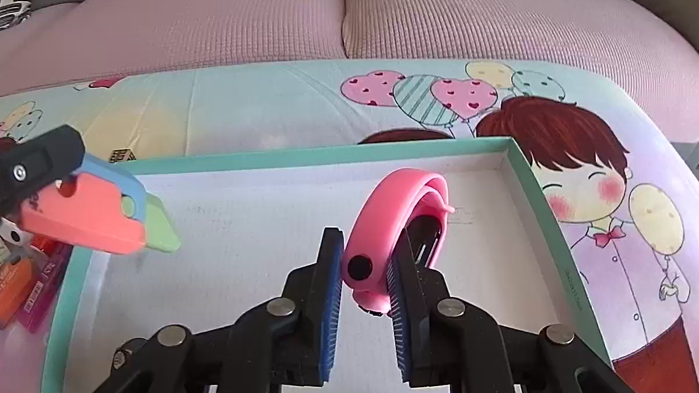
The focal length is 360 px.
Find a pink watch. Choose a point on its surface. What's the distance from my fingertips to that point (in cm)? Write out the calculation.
Where the fingertips would meet: pixel (363, 243), depth ~ 12.9 cm
Pink watch: pixel (410, 200), depth ~ 11.3 cm
Ahead = object depth - fingertip depth = 11.3 - 12.9 = -1.6 cm
Right of the fingertips ~ 1.5 cm
Down from the fingertips ~ -1.9 cm
Straight-line distance = sqrt(ahead**2 + right**2 + down**2) = sqrt((-1.6)**2 + 1.5**2 + (-1.9)**2) = 2.9 cm
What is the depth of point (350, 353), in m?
0.162
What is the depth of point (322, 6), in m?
0.546
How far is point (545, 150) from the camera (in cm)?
26.5
